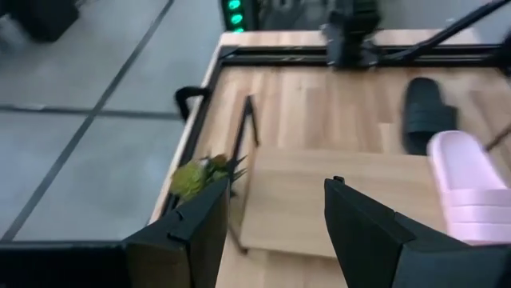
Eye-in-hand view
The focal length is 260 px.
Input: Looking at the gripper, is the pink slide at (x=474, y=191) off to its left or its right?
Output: To grasp the pink slide at (x=474, y=191), the jaws have to slide right.
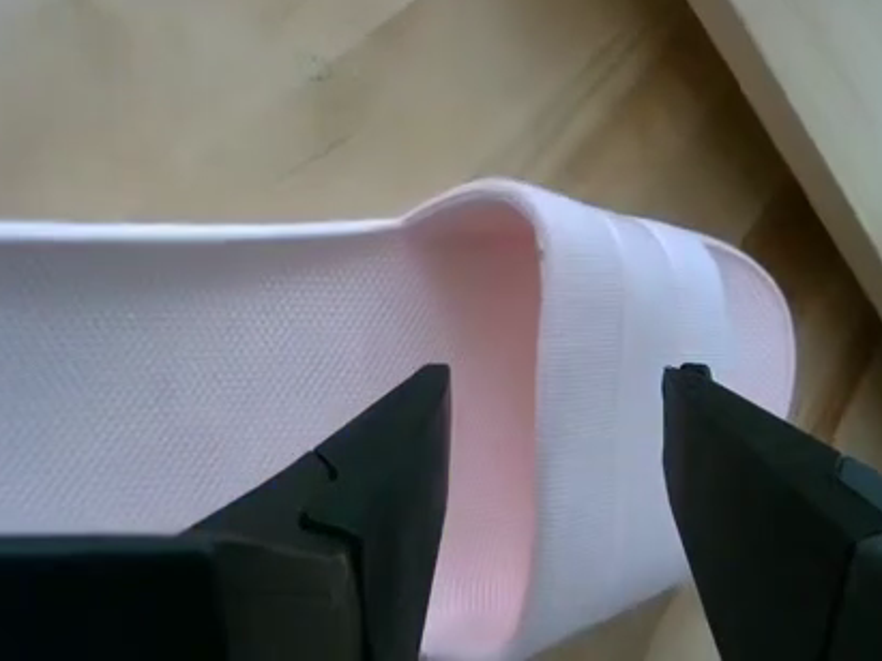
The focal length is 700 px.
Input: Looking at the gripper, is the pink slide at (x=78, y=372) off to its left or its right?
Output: To grasp the pink slide at (x=78, y=372), the jaws have to slide left.
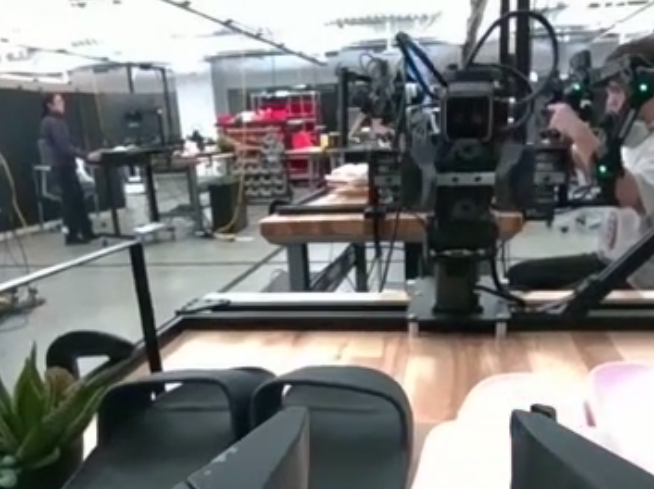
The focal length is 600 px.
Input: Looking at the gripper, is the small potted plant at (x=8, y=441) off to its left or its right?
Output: To grasp the small potted plant at (x=8, y=441), the jaws have to slide left.
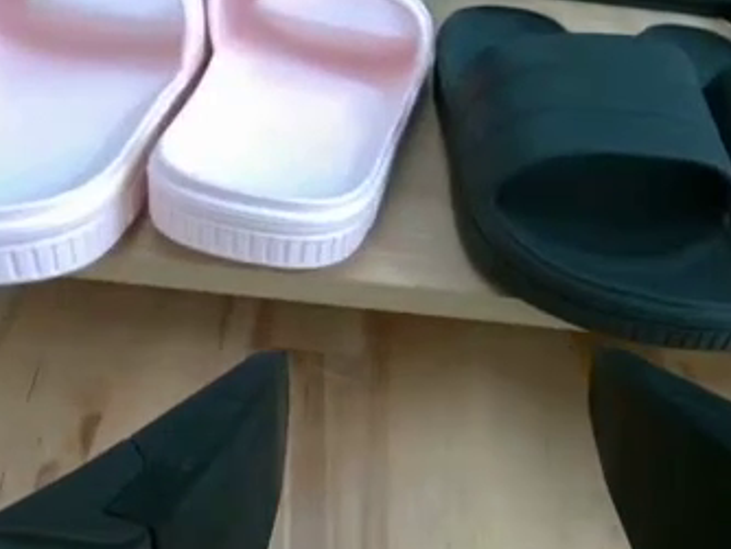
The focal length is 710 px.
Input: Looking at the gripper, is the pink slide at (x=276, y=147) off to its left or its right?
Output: To grasp the pink slide at (x=276, y=147), the jaws have to slide left.
